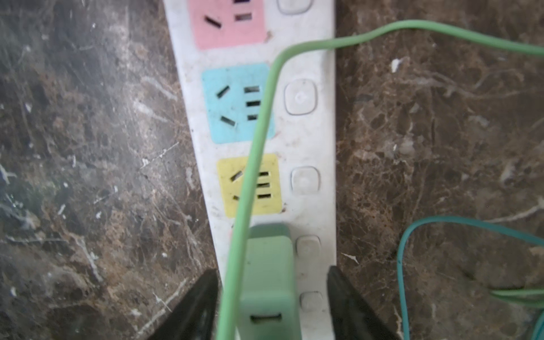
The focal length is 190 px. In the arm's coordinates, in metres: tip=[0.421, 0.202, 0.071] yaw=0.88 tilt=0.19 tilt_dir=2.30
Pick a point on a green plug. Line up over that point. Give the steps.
Green plug: pixel (268, 265)
Where the gripper would land: (269, 276)
Gap right in the image ≈ -0.001 m
Gap up in the image ≈ 0.012 m
Image right, in the arm's axes = (cos(yaw), sin(yaw)) = (cos(0.88), sin(0.88)) = (0.637, 0.771)
Image up, in the arm's axes = (-sin(yaw), cos(yaw)) = (-0.771, 0.637)
Move = gap right * image right + gap up * image up = -0.001 * (0.637, 0.771) + 0.012 * (-0.771, 0.637) = (-0.010, 0.007) m
Target = tip + move = (0.421, 0.202) + (-0.010, 0.007) = (0.411, 0.209) m
Length of the move = sqrt((-0.010)^2 + 0.007^2) = 0.012 m
Already lined up (within 0.02 m)? 0.012 < 0.02, so yes
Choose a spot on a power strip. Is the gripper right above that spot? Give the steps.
Power strip: pixel (306, 138)
Where the gripper would land: (269, 276)
Gap right in the image ≈ 0.021 m
Gap up in the image ≈ 0.061 m
Image right, in the arm's axes = (cos(yaw), sin(yaw)) = (cos(0.88), sin(0.88)) = (0.637, 0.771)
Image up, in the arm's axes = (-sin(yaw), cos(yaw)) = (-0.771, 0.637)
Move = gap right * image right + gap up * image up = 0.021 * (0.637, 0.771) + 0.061 * (-0.771, 0.637) = (-0.034, 0.055) m
Target = tip + move = (0.421, 0.202) + (-0.034, 0.055) = (0.387, 0.257) m
Length of the move = sqrt((-0.034)^2 + 0.055^2) = 0.065 m
Lined up (within 0.02 m)? 0.065 >= 0.02, so no
